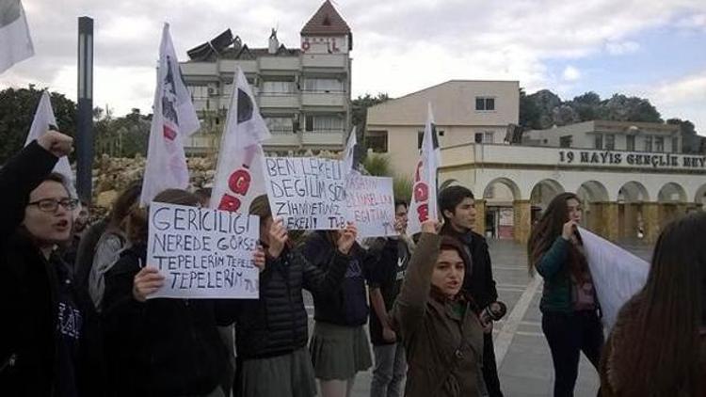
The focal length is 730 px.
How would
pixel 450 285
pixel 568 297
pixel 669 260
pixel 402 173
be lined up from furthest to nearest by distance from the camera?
1. pixel 402 173
2. pixel 568 297
3. pixel 450 285
4. pixel 669 260

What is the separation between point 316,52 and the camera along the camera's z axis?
65375mm

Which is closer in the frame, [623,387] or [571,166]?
[623,387]

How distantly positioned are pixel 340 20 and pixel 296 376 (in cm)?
6794

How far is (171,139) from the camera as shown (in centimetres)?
468

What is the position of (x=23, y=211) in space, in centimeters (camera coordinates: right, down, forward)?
(-123, 5, 271)

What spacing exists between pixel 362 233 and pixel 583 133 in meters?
57.0

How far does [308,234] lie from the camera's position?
6.12 m

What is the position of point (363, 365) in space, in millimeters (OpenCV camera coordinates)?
(87, 1348, 5879)

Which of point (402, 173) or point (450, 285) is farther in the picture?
point (402, 173)

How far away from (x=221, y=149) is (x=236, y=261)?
0.89 metres

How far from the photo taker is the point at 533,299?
50.0ft

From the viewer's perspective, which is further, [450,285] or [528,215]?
[528,215]

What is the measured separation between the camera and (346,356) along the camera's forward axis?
5.68m

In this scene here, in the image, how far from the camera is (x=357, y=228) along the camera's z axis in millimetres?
5707

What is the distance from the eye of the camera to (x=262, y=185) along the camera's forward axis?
187 inches

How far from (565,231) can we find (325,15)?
220 ft

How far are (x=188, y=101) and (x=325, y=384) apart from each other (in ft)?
7.83

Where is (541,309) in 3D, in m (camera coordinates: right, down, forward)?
(1.44, 0.84, 5.56)

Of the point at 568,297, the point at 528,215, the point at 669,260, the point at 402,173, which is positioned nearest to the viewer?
the point at 669,260

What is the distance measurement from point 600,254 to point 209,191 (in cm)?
272

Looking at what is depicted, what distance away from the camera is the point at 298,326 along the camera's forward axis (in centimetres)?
466

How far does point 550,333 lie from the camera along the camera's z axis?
5.50m
